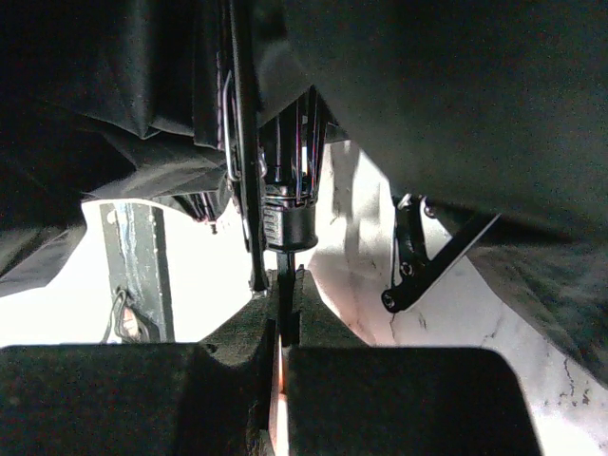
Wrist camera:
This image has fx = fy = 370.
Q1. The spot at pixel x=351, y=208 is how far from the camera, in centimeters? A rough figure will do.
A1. Its depth is about 14 centimeters.

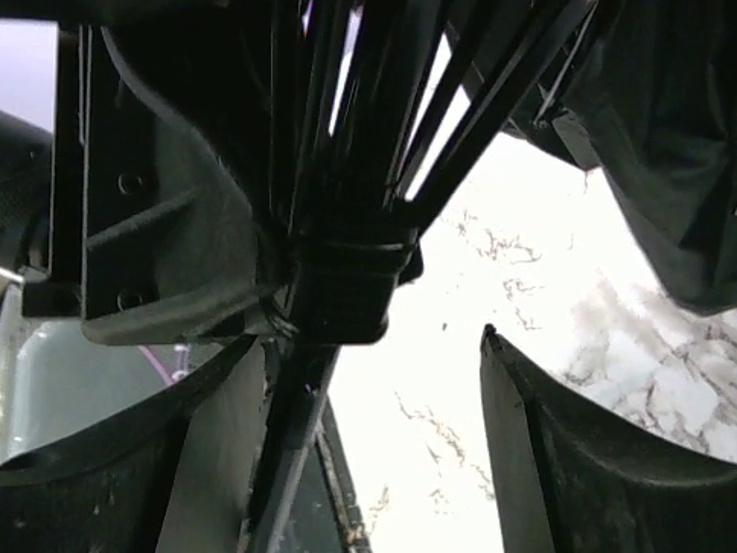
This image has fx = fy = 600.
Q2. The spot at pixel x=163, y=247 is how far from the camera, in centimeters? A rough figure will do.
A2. Its depth is about 14 centimeters.

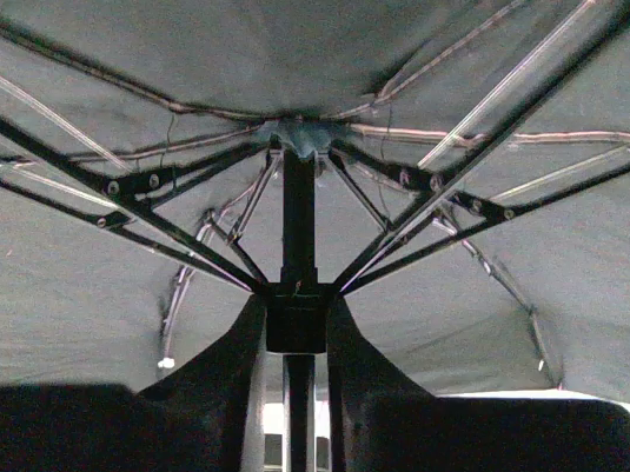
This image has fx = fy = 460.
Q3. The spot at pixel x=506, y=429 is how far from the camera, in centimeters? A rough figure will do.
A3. Its depth is about 3 centimeters.

